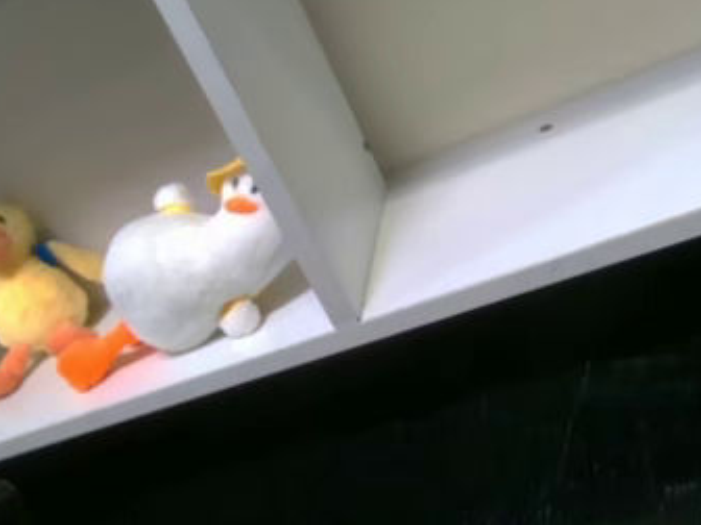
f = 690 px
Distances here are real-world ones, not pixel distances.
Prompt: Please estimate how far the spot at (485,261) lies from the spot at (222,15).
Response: 160mm.

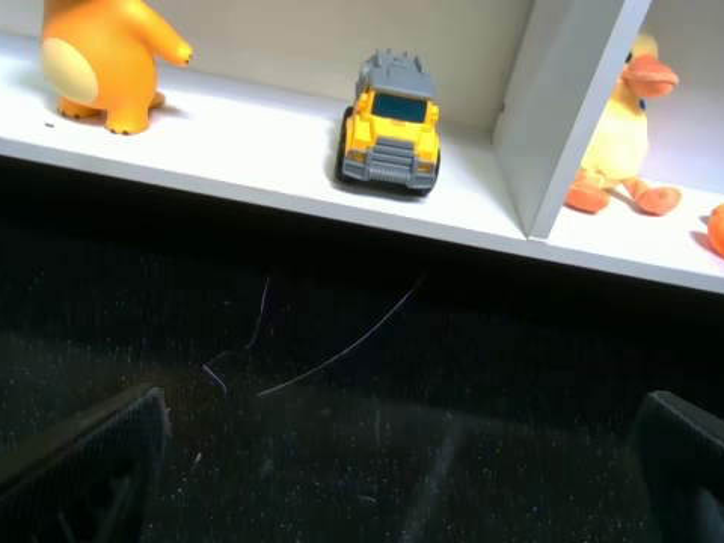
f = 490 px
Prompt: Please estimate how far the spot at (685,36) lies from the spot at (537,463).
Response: 326mm.

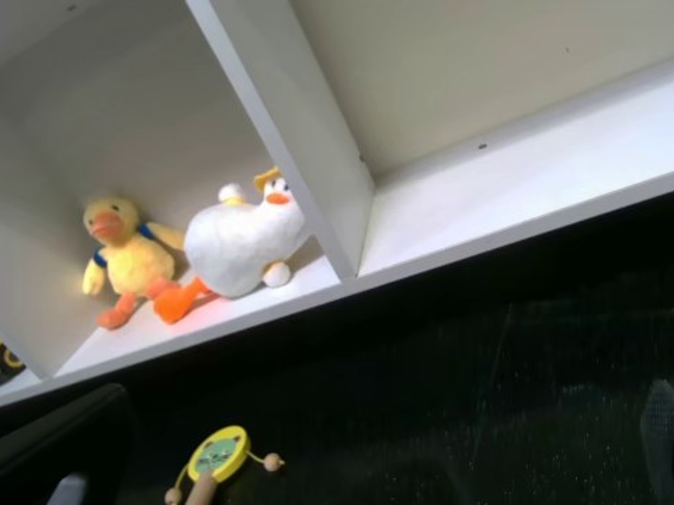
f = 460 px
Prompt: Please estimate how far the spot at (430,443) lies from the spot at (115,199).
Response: 388mm.

